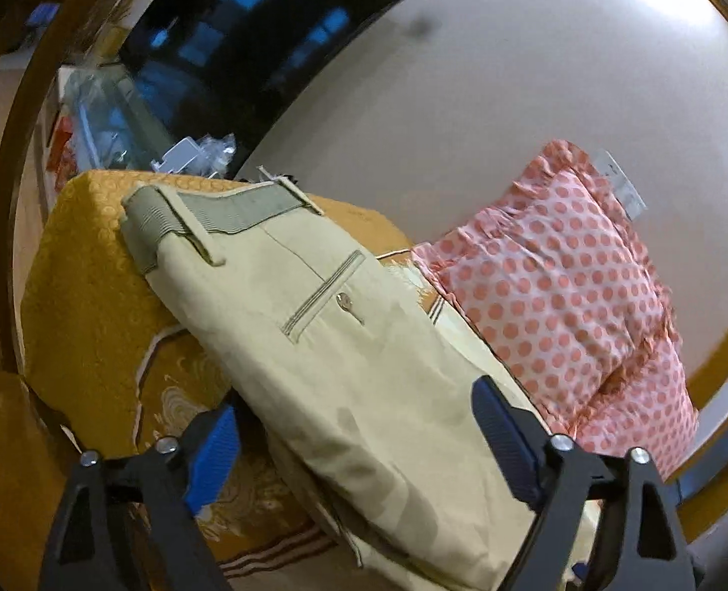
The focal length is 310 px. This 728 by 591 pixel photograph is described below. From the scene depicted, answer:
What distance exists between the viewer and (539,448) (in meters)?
0.07

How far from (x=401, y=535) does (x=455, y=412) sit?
11.9cm

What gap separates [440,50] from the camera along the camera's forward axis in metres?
0.57

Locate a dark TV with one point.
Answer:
(248, 39)

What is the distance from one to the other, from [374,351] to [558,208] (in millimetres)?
535

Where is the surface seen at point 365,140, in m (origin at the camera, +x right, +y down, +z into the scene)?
(0.003, -0.378, 0.683)

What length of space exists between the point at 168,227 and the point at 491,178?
0.66m

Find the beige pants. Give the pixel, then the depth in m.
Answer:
(338, 355), 0.160 m

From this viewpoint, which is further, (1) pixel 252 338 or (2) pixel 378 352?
(2) pixel 378 352

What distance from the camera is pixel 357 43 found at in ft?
2.07

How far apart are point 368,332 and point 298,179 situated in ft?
2.22

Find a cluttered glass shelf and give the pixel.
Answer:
[117, 114]

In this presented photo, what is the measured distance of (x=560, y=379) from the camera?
1.585 feet

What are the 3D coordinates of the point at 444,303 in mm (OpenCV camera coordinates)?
(132, 13, 494)

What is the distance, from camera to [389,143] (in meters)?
0.67

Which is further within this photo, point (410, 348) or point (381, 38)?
point (381, 38)

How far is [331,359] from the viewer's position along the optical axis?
0.503ft

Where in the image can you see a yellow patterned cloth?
(92, 285)

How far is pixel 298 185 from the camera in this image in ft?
2.49

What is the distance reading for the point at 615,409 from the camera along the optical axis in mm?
492

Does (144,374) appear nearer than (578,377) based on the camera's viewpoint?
Yes
